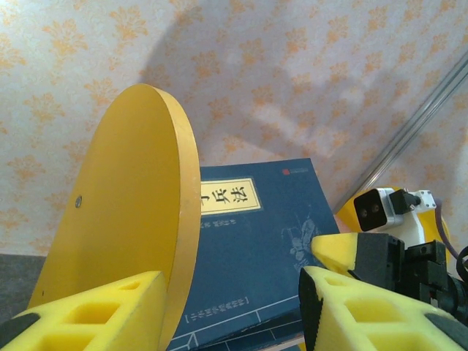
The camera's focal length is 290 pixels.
Input: How far from the tips of my gripper is the book? In centimeters, please. Round it.
Output: 17 cm
